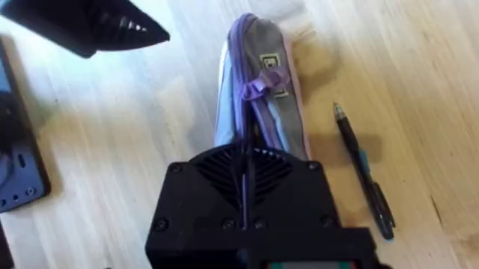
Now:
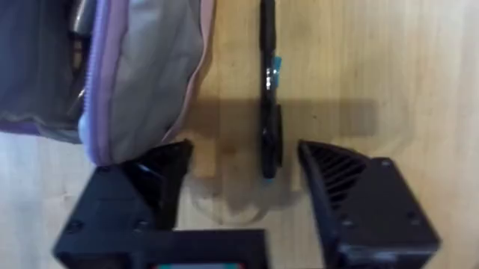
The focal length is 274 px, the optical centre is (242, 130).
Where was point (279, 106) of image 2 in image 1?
[376, 183]
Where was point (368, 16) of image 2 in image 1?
[412, 100]
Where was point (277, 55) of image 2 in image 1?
[360, 149]
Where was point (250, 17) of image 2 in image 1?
[332, 132]
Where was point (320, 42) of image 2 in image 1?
[387, 129]
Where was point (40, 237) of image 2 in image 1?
out of view
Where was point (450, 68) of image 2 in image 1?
out of view
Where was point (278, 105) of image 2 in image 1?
[375, 183]
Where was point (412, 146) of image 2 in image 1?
out of view
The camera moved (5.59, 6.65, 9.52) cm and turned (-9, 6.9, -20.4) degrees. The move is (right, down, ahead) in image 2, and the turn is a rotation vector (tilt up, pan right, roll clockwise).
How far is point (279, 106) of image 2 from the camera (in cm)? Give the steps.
Same point in image 1: (376, 183)
Lens distortion: small
Without the rotation = (376, 183) rotated by (9, -6.9, 20.4) degrees = (317, 173)
Disparity in y = 173 - 106 = 67 px
Pixels from centre = 173 - 130 = 43 px
Depth = (focal length * move down - pixels from centre * move ahead) / disparity = (274 * 6.65 - 43 * 9.52) / 67 = (1822.1 - 409.36) / 67 = 1412.74 / 67 = 21.1 cm
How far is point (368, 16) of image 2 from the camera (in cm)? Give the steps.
Same point in image 1: (412, 100)
Lens distortion: small
Without the rotation = (412, 100) rotated by (9, -6.9, 20.4) degrees = (379, 113)
Disparity in y = 113 - 16 = 97 px
Pixels from centre = 113 - 130 = -17 px
Depth = (focal length * move down - pixels from centre * move ahead) / disparity = (274 * 6.65 - (-17) * 9.52) / 97 = (1822.1 - (-161.84)) / 97 = 1983.94 / 97 = 20.5 cm
